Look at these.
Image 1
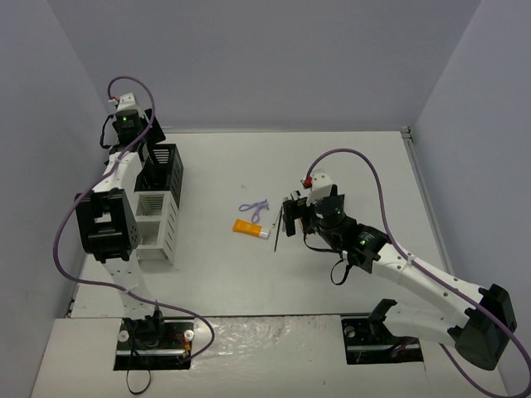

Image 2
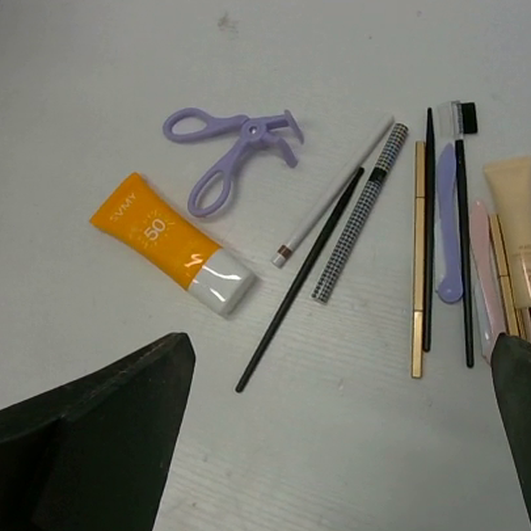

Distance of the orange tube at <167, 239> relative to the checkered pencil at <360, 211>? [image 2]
approx. 12.3 cm
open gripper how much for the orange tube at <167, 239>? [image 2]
approx. 3.5 cm
